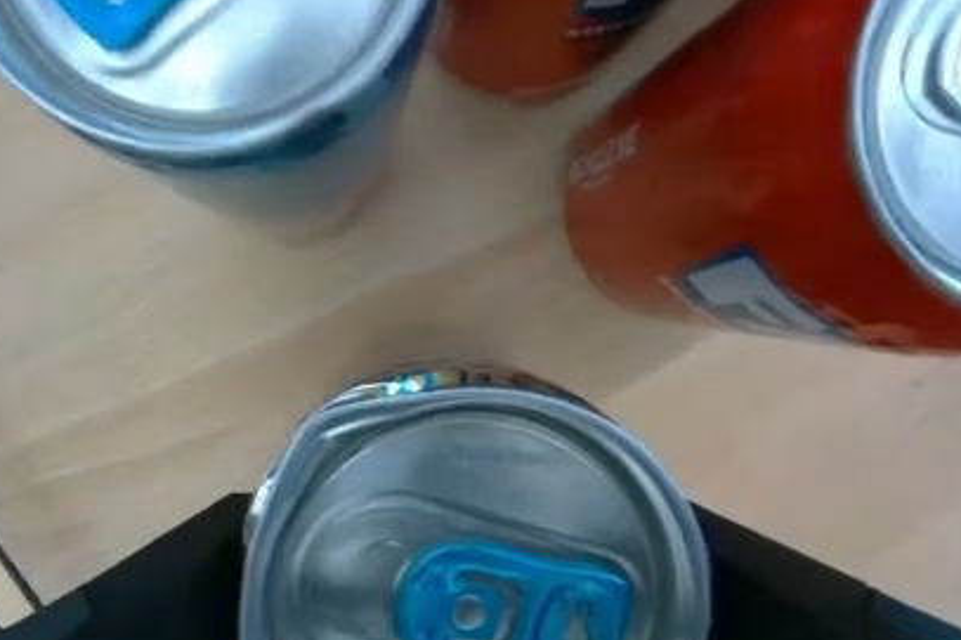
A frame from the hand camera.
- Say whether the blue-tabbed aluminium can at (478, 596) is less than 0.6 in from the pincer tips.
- No.
